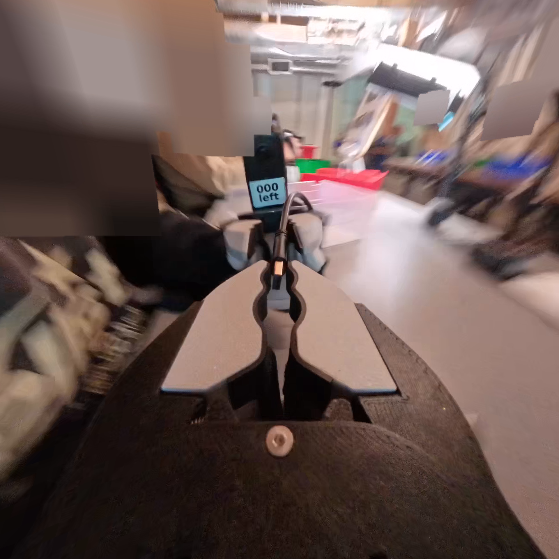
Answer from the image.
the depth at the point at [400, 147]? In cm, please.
484.3 centimetres.

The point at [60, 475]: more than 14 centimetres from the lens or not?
Yes.

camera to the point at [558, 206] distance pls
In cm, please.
134.2 centimetres.

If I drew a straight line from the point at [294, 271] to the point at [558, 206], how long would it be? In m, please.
2.048 metres.

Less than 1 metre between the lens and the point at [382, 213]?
Yes.

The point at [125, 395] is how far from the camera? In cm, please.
6.2 centimetres.

